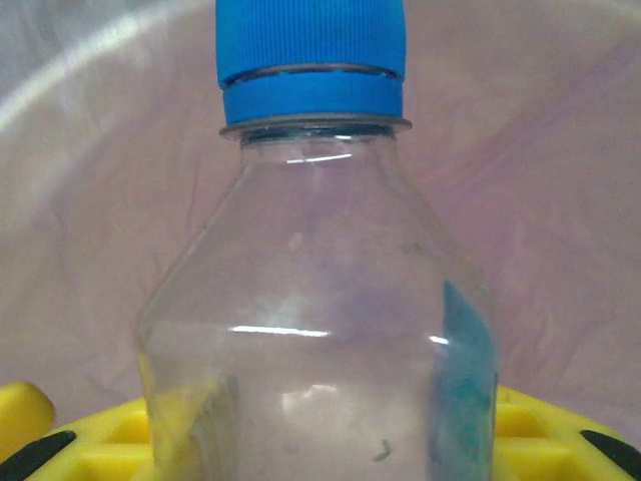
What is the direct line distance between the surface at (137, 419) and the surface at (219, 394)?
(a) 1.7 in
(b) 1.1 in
b
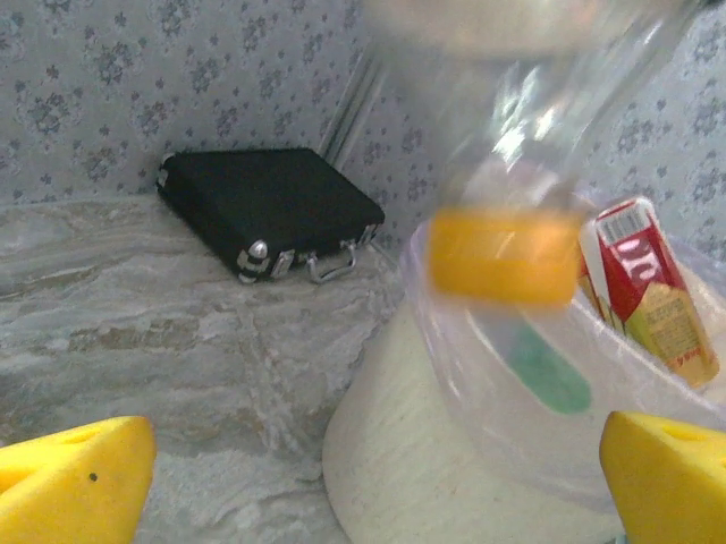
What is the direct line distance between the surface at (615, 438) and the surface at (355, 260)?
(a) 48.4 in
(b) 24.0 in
b
